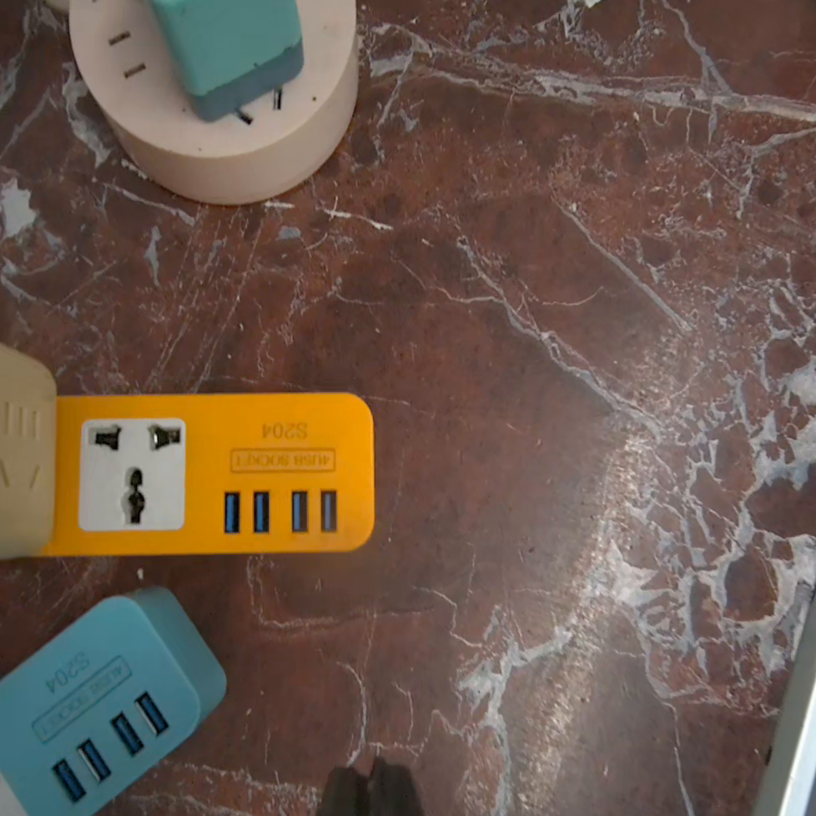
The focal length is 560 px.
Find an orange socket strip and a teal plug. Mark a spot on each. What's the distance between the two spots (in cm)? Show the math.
Orange socket strip: pixel (183, 472), depth: about 18.2 cm
Teal plug: pixel (233, 27), depth: about 16.3 cm
Offset in the image plane: about 12.3 cm
Depth offset = 18.2 - 16.3 = 1.9 cm
Distance = sqrt(offset in the image plane^2 + depth offset^2) = sqrt(12.3^2 + 1.9^2) = 12.4 cm
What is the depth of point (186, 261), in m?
0.22
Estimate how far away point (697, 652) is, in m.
0.21
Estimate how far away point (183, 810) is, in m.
0.20
